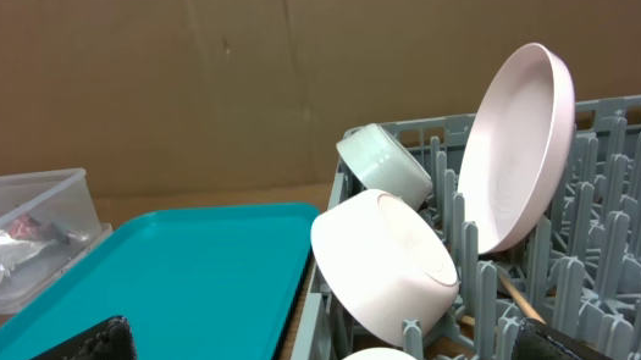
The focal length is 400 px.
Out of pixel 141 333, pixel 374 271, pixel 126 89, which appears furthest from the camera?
pixel 126 89

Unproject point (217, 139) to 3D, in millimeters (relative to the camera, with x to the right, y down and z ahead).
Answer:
(-170, -66, 661)

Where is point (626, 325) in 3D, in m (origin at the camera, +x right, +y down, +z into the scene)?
(0.172, 0.081, 0.216)

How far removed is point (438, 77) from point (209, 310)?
0.422 meters

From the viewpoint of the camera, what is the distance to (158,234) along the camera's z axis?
22.43 inches

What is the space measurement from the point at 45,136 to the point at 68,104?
3.80 inches

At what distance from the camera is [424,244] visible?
275mm

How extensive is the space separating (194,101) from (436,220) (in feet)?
1.370

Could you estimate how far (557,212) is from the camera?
0.409m

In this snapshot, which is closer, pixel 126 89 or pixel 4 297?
pixel 4 297

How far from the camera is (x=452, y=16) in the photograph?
52.2cm

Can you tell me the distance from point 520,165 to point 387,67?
279 millimetres

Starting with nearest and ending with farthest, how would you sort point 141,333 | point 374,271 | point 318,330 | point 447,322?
1. point 318,330
2. point 374,271
3. point 447,322
4. point 141,333

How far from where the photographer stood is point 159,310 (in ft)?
1.329

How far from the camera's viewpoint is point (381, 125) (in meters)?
0.552

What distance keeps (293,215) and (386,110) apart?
207 mm

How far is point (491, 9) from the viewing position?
510 millimetres

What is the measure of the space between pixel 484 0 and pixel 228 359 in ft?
1.666

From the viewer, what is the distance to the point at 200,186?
27.82 inches

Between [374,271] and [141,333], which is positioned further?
[141,333]

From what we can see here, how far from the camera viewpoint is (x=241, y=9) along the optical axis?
0.565 m

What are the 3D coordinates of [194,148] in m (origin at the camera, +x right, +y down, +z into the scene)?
(-0.214, -0.054, 0.677)

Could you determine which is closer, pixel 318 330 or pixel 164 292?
pixel 318 330
